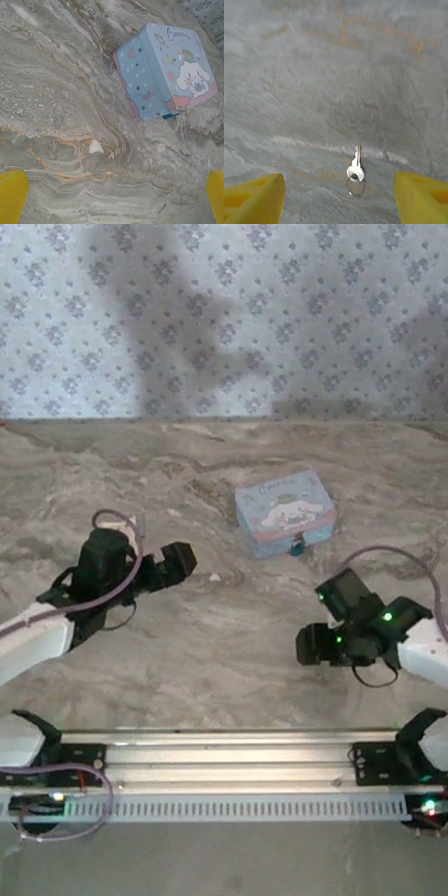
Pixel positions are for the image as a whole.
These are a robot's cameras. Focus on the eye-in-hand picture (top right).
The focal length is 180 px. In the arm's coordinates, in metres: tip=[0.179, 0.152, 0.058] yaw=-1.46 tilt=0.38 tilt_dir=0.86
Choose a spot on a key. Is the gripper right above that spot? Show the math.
Key: pixel (356, 169)
Where the gripper would land: (355, 147)
Offset right in the image: about 0.001 m
Offset up in the image: about -0.017 m
Image right, in the arm's axes = (cos(yaw), sin(yaw)) = (cos(-1.46), sin(-1.46)) = (0.111, -0.994)
Image up, in the arm's axes = (-sin(yaw), cos(yaw)) = (0.994, 0.111)
Move = offset right * image right + offset up * image up = 0.001 * (0.111, -0.994) + (-0.017) * (0.994, 0.111) = (-0.017, -0.003) m
Goal = tip + move = (0.179, 0.152) + (-0.017, -0.003) = (0.162, 0.149) m
Distance to move = sqrt((-0.017)^2 + (-0.003)^2) = 0.017 m
Lined up (within 0.02 m)? 0.017 < 0.02, so yes
